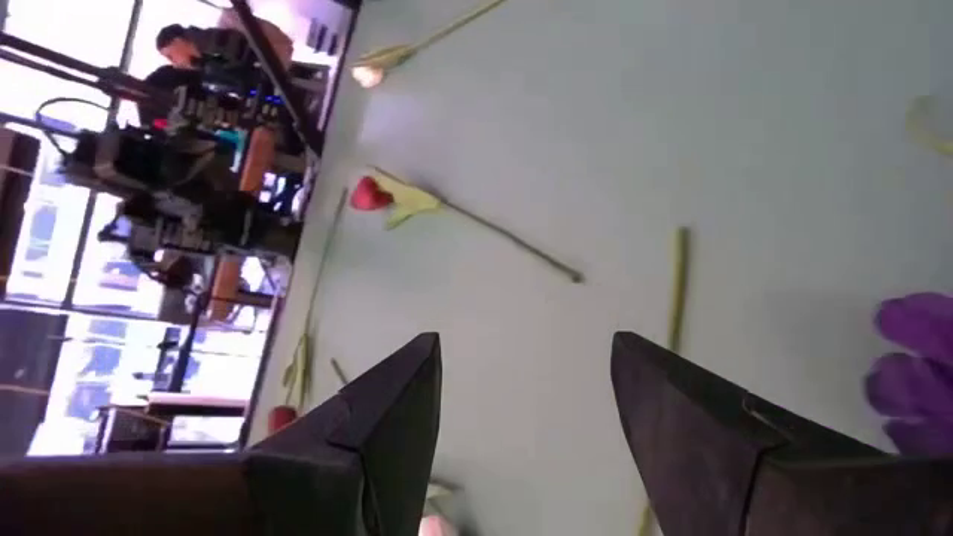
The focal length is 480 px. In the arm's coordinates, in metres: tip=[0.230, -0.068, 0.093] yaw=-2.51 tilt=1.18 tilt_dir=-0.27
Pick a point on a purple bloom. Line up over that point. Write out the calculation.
Purple bloom: at (909, 384)
Where the gripper would land: (752, 401)
Error right in the image ≈ 0.041 m
Error up in the image ≈ -0.003 m
Image right, in the arm's axes = (cos(yaw), sin(yaw)) = (cos(-2.51), sin(-2.51)) = (-0.807, -0.590)
Image up, in the arm's axes = (-sin(yaw), cos(yaw)) = (0.590, -0.807)
Move = error right · image right + error up · image up = 0.041 · (-0.807, -0.590) + (-0.003) · (0.590, -0.807) = (-0.035, -0.022) m
New position = tip + move = (0.230, -0.068) + (-0.035, -0.022) = (0.195, -0.090) m
Distance to move = √((-0.035)² + (-0.022)²) = 0.041 m
Lined up before the move (within 0.02 m)? 0.041 ≥ 0.02, so no
